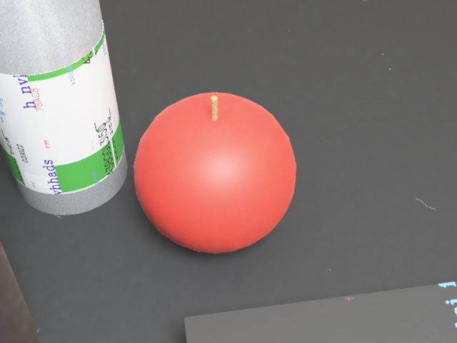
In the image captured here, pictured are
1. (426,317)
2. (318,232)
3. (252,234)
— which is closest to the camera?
(426,317)

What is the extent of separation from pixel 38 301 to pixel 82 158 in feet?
0.20

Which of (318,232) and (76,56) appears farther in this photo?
(318,232)

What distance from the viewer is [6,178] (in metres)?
0.30

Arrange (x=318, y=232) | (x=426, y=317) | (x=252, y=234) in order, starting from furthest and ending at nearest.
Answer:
(x=318, y=232) → (x=252, y=234) → (x=426, y=317)

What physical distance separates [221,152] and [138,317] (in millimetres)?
77

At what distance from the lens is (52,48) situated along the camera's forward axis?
216mm

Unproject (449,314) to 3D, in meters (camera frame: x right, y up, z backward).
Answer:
(0.079, -0.051, -0.219)

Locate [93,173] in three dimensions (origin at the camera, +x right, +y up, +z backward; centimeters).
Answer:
(-5.9, -0.1, -26.9)

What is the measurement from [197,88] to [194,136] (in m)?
0.12

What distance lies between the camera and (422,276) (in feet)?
0.85

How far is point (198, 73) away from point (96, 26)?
0.408 feet

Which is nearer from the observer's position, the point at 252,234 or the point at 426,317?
the point at 426,317

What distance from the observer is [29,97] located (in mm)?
228

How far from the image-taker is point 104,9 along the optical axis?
15.41 inches

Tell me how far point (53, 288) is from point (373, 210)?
14.6 centimetres

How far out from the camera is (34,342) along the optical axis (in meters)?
0.22

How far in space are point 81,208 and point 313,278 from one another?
108 mm

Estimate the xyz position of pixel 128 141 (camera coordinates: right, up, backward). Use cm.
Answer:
(-5.1, 1.5, -31.3)

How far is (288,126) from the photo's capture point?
0.32m

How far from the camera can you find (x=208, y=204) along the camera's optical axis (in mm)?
226

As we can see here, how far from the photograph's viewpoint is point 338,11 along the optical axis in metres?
0.39

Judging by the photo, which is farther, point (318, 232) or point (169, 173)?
point (318, 232)
